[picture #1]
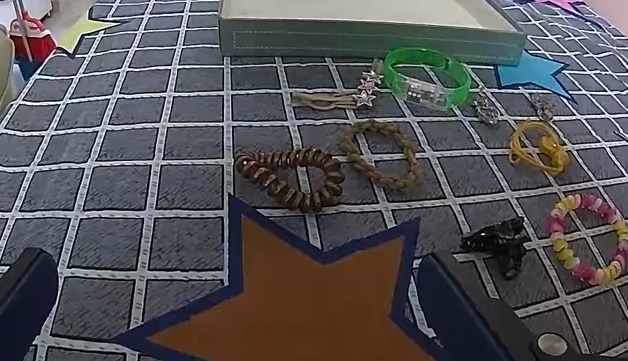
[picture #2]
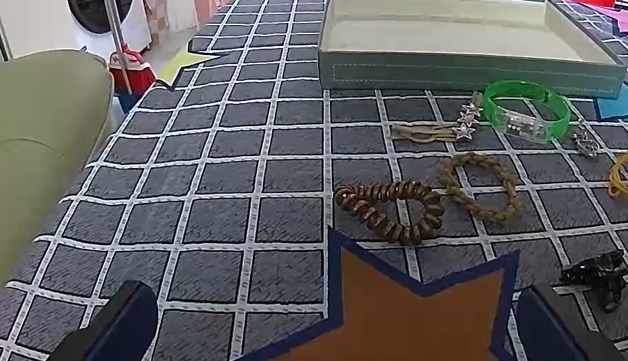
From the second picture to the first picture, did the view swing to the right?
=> yes
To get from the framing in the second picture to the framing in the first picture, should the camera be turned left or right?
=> right
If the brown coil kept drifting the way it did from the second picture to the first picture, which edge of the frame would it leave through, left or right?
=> left
